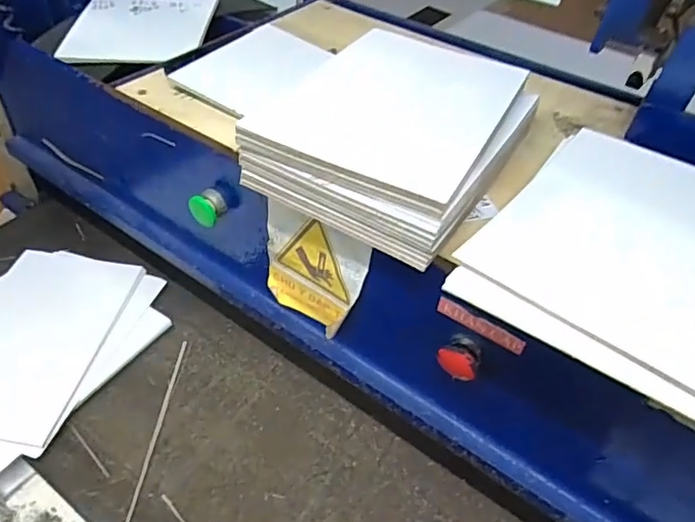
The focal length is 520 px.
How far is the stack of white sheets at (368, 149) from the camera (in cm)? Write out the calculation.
Opposite edges: (244, 115), (463, 220)
Physical size ≈ 25.0 cm
Size in the image = sqrt((463 - 244)^2 + (220 - 115)^2) = 243 px
Depth = focal length * physical size / size in the image = 520 * 25.0 / 243 = 53.5 cm
